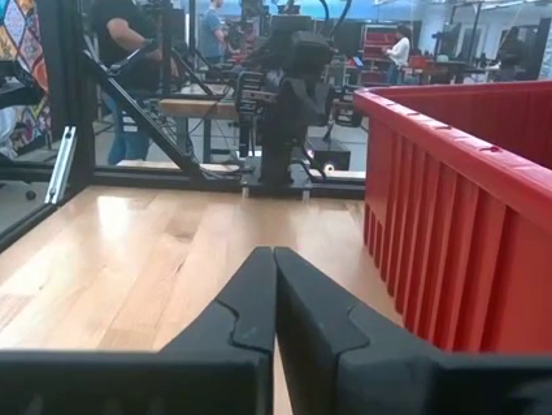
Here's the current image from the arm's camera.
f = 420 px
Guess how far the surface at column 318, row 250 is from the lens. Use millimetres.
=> around 575 mm
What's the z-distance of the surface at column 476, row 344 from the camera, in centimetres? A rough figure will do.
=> around 28 cm
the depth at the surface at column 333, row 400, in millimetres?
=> around 62 mm
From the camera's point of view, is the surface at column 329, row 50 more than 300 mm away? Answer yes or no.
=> yes
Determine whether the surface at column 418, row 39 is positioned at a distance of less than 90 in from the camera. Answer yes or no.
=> no
